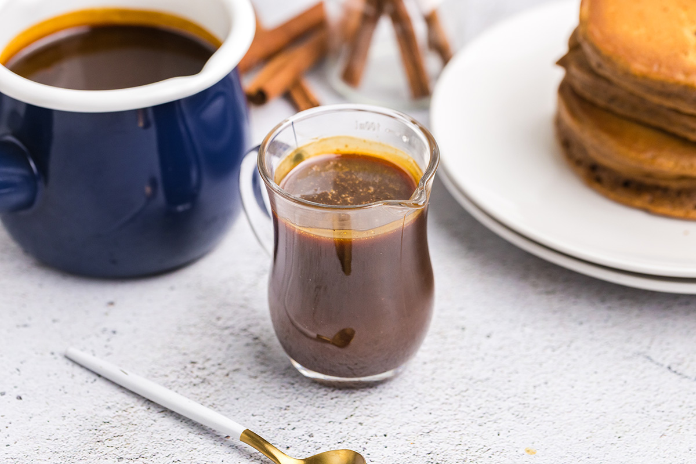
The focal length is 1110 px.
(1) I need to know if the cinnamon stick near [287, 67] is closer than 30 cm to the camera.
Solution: No.
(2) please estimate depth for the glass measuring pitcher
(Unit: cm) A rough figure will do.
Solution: Approximately 36 cm.
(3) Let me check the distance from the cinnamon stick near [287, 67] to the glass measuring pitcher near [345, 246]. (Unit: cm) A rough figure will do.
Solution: Approximately 20 cm.
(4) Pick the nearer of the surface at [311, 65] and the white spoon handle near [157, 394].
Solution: The white spoon handle near [157, 394].
